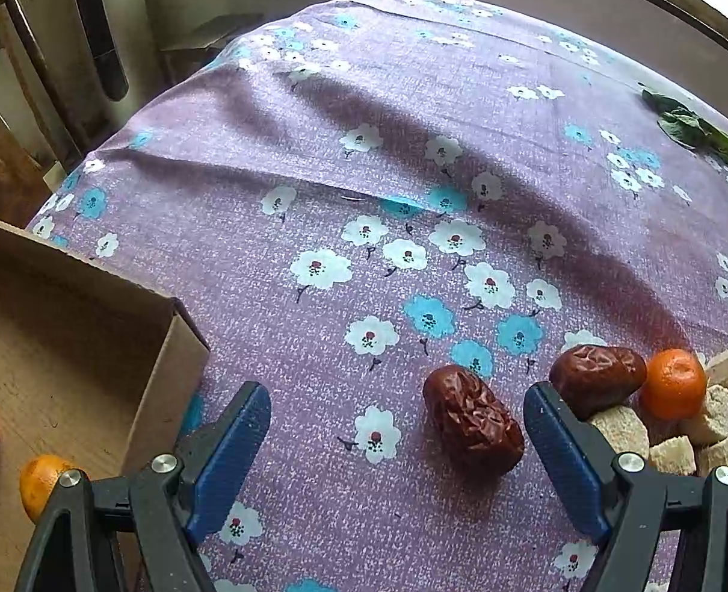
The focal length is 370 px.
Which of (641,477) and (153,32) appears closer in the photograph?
(641,477)

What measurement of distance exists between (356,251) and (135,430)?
0.126m

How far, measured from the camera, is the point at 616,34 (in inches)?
27.24

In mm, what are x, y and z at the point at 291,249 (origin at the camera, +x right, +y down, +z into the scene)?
(-36, -23, 179)

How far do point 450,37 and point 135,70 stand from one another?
1.663m

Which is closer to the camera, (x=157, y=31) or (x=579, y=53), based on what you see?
(x=579, y=53)

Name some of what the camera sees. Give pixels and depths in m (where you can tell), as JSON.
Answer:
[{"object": "wrinkled red date", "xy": [473, 421], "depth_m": 0.113}, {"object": "cardboard box", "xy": [68, 336]}, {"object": "purple flowered cloth", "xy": [459, 149], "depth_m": 0.190}]

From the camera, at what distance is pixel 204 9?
114.8 centimetres

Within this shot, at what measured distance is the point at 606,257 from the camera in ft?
0.513

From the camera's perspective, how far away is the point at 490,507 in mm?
119

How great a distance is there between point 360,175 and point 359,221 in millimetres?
36

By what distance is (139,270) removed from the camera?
0.172 meters

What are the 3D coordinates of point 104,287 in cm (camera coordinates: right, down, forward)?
(-11.1, -0.3, 12.9)

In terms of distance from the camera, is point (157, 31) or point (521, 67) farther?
point (157, 31)

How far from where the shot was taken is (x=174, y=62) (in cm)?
108.8

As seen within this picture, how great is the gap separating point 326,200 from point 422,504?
0.499 feet

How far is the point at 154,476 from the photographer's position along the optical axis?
68 millimetres

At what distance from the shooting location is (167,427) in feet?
0.373
